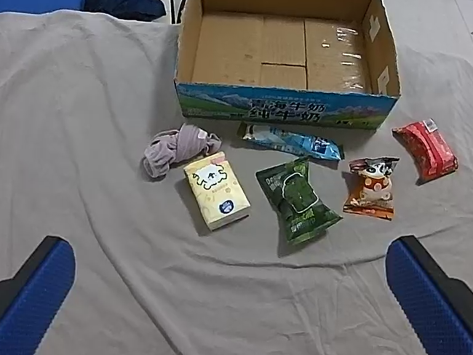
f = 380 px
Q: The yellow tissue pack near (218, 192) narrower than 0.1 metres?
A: Yes.
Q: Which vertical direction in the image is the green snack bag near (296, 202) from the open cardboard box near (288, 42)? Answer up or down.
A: Down.
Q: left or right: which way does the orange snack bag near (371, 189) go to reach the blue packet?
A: Left.
